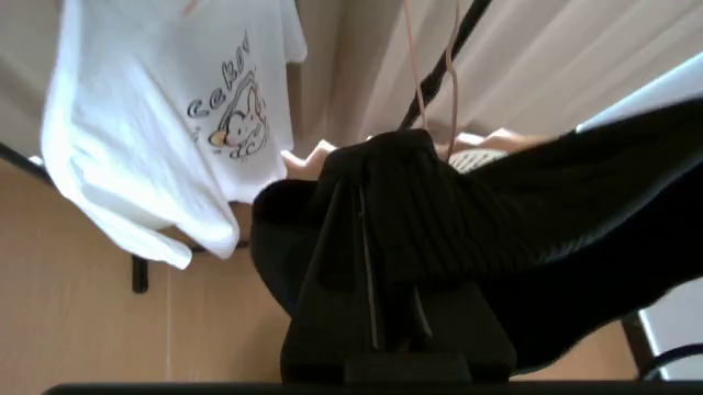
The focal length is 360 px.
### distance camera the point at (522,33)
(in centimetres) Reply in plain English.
The distance between the lens and the point at (522,33) is 90.2 centimetres.

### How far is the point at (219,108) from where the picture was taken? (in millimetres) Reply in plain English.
From where the picture was taken, the point at (219,108) is about 565 millimetres away.

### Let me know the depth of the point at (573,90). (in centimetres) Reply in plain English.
The camera is separated from the point at (573,90) by 122.2 centimetres.

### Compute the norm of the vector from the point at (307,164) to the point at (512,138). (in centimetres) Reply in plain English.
The straight-line distance between the point at (307,164) and the point at (512,138) is 91.3 centimetres.

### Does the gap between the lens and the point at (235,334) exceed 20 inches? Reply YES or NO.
YES.

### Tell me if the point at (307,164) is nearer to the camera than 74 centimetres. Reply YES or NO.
NO.

